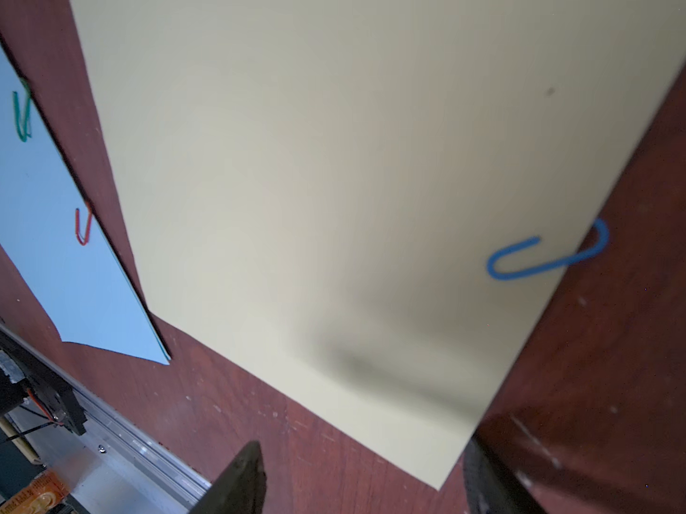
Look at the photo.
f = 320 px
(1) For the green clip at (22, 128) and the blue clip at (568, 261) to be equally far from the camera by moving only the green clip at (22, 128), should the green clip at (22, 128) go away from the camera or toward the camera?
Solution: toward the camera
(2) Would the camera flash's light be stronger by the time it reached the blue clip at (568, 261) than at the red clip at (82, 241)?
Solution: yes
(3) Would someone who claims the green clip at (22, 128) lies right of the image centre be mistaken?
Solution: yes
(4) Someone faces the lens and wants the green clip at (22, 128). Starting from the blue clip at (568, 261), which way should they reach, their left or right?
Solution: right
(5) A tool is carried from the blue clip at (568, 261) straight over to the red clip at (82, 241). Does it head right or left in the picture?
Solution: left
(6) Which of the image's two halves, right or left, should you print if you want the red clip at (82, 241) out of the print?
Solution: right
